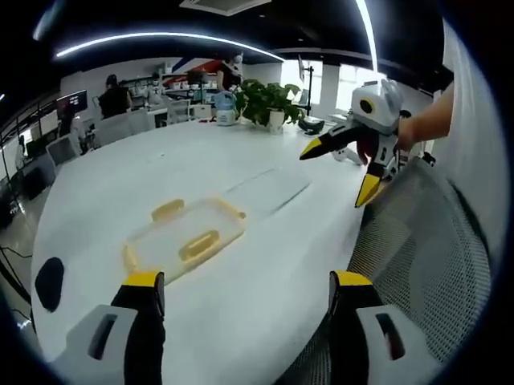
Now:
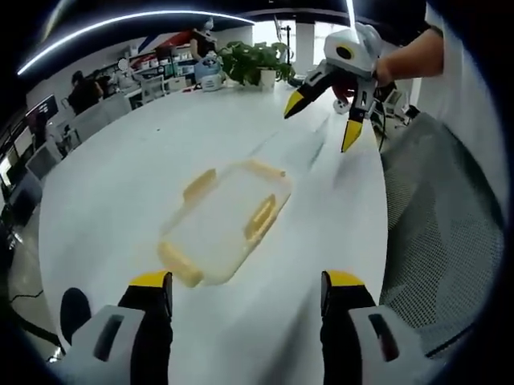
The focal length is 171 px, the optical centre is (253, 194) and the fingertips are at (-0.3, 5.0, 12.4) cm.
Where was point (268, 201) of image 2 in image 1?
[208, 234]
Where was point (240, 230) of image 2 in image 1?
[177, 252]
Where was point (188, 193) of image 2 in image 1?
[156, 215]
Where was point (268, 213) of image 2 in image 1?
[209, 244]
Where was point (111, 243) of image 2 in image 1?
[93, 236]
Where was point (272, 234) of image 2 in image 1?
[212, 262]
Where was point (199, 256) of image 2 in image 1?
[148, 263]
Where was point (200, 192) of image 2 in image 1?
[167, 216]
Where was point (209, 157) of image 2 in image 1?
[191, 187]
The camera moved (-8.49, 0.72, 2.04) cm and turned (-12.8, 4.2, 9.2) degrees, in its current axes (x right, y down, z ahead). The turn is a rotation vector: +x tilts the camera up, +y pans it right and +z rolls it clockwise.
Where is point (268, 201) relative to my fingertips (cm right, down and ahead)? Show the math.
Match in image 1: (208, 234)
Lens distortion: small
With the camera's turn undone = (208, 234) rotated by (12.8, -4.2, -9.2) degrees = (200, 203)
Disparity in x = 200 − 268 = -68 px
Pixels from centre = 200 − 253 = -53 px
Depth = (focal length × move right − pixels from centre × move ahead) ÷ disparity = (171 × (-8.49) − (-53) × 2.04) ÷ (-68) = (-1451.79 − (-108.12)) ÷ (-68) = -1343.67 ÷ (-68) = 19.8 cm
Right of the camera = (x − centre x) × depth ÷ focal length = (268 − 253) × 19.8 ÷ 171 = 1.7 cm
Down from the camera = (y − centre y) × depth ÷ focal length = (201 − 194) × 19.8 ÷ 171 = 0.8 cm
Offset = (right, down, depth) − fingertips = (1.7, 0.8, 19.8) − (-0.3, 5.0, 12.4) = (2.0, -4.2, 7.4) cm
Between the fingers? no
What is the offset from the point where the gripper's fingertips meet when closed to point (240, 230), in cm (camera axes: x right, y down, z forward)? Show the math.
Match in image 1: (177, 252)
Lens distortion: too large to triangulate
Depth by eye ≈ 20.0 cm
Right of the camera = (x − centre x) × depth ÷ focal length = (240 − 253) × 20.0 ÷ 171 = -1.5 cm
Down from the camera = (y − centre y) × depth ÷ focal length = (230 − 194) × 20.0 ÷ 171 = 4.2 cm
Offset = (right, down, depth) − fingertips = (-1.5, 4.2, 20.0) − (-0.3, 5.0, 12.4) = (-1.2, -0.8, 7.6) cm
Between the fingers? no
